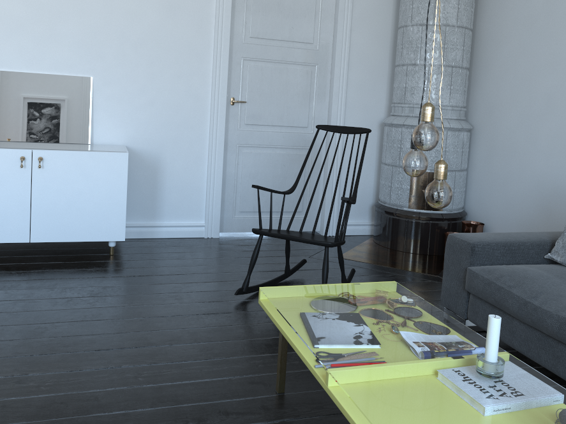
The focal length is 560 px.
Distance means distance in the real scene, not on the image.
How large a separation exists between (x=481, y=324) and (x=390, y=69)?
2739mm

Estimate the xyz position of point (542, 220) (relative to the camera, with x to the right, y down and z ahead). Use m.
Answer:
(1.82, 0.06, 3.96)

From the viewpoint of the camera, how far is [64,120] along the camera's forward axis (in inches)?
162

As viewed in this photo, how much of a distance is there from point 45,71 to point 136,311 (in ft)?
6.90

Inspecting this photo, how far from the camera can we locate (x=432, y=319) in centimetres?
1057

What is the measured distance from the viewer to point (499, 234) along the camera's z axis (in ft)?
10.1

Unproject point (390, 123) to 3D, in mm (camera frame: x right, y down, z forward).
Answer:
(885, -727, 4557)

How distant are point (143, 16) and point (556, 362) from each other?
352 cm

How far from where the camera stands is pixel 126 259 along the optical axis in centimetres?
389

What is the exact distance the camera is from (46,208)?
371cm

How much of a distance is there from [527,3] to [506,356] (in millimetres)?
7950

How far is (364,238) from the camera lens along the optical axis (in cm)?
496

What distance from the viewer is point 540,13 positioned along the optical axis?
3885 mm

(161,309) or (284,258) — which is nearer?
(161,309)

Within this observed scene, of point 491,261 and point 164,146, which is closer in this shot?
point 491,261

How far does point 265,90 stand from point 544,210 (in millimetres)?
2320

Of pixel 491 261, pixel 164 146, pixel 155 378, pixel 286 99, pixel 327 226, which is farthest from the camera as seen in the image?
pixel 286 99

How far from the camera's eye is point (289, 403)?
220 centimetres

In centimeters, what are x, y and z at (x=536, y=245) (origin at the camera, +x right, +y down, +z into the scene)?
(134, 17, 301)

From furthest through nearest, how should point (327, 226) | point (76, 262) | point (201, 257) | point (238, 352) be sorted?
1. point (201, 257)
2. point (76, 262)
3. point (327, 226)
4. point (238, 352)

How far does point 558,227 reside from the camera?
382cm

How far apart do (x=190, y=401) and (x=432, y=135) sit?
135 cm

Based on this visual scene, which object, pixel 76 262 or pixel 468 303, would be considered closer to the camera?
pixel 468 303
